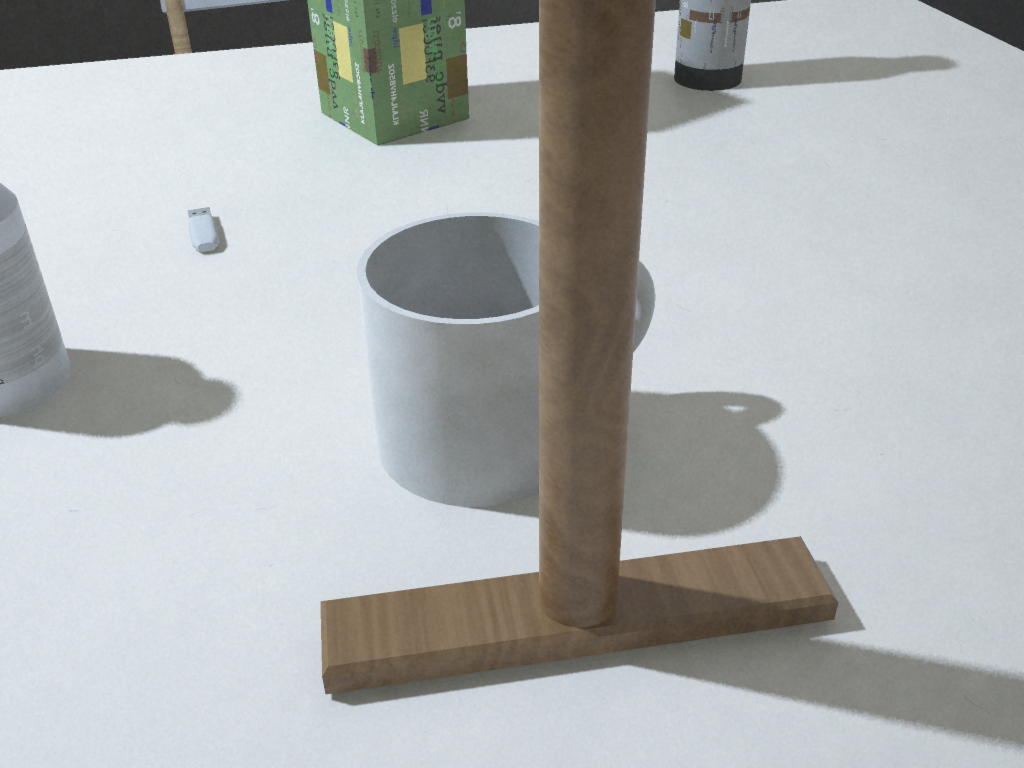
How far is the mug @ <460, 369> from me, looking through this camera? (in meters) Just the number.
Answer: 0.339
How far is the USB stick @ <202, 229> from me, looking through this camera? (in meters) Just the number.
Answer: 0.542
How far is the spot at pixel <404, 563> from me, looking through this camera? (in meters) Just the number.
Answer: 0.352
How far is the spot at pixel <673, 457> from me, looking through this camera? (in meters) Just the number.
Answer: 0.395
